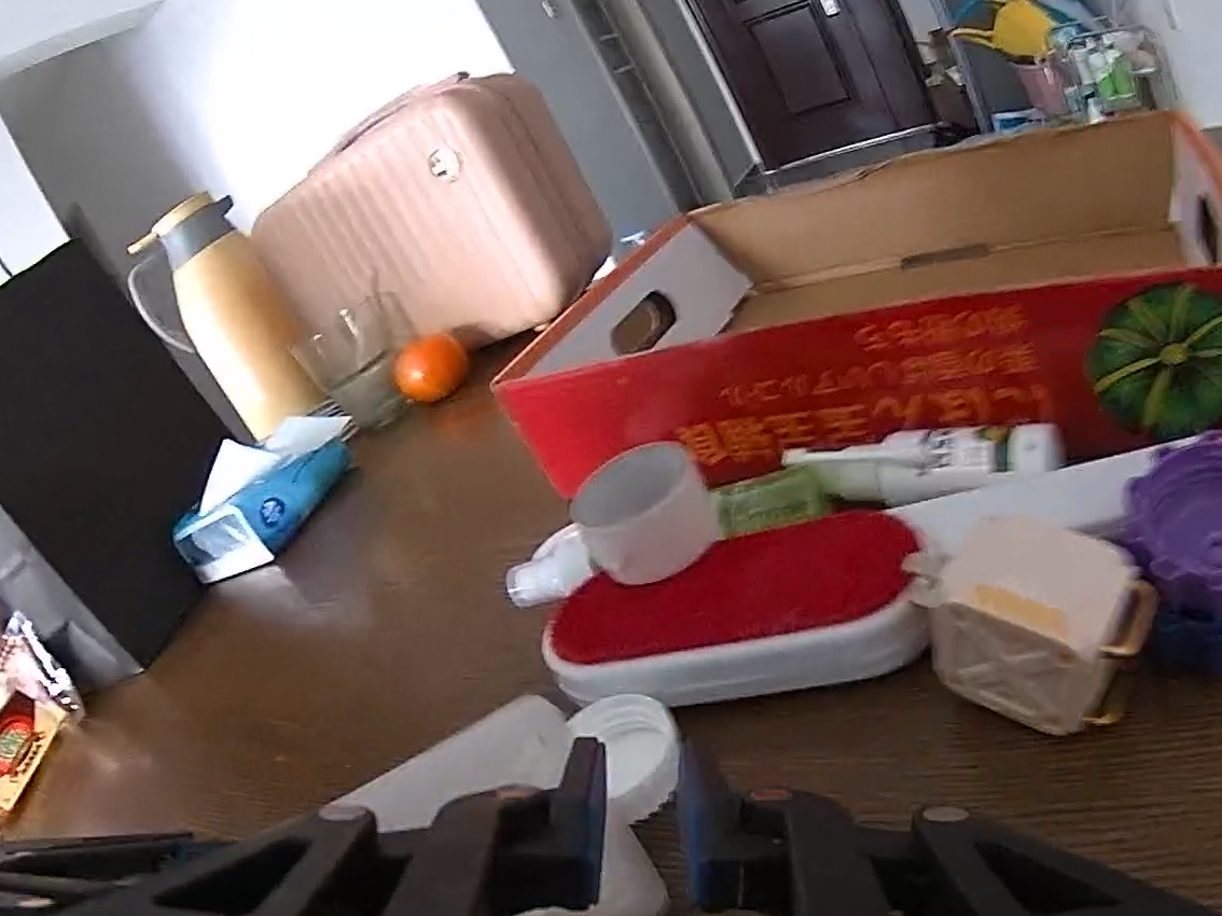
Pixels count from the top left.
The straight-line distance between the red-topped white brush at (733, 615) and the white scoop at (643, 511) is forty-three millimetres.
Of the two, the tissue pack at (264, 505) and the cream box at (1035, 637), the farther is the tissue pack.
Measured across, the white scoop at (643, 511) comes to forty-three millimetres.
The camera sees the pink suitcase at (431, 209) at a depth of six hundred twenty-two millimetres.
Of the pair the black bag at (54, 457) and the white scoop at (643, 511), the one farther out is the black bag.
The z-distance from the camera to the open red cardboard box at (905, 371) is two hundred sixty-two millimetres.
